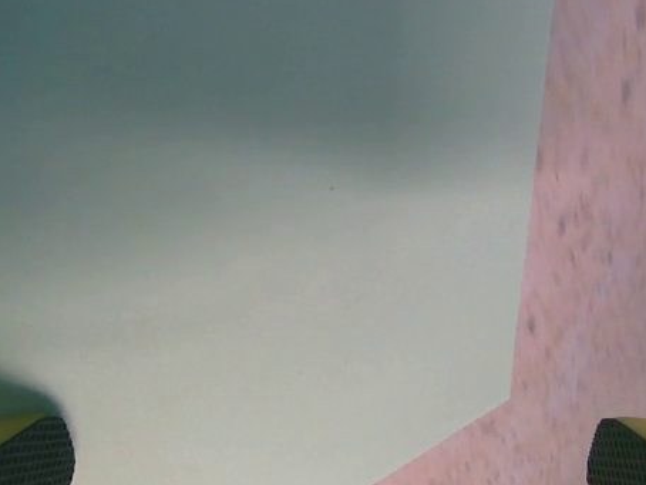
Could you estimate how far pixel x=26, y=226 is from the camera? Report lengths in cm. I'd say 7.4 cm.
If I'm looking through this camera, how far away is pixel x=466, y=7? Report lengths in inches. Somewhere near 3.9 in.
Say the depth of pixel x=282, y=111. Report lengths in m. The camera is 0.088 m from pixel x=282, y=111.
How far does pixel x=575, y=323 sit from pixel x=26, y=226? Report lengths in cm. Straight line: 16.0 cm.
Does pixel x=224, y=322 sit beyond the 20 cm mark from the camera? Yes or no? no
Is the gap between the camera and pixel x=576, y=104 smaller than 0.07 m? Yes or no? no
